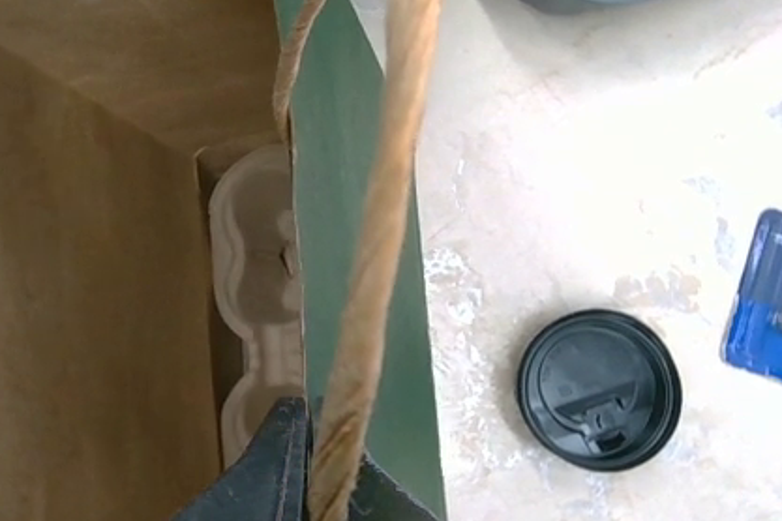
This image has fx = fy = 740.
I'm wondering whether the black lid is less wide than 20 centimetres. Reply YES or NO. YES
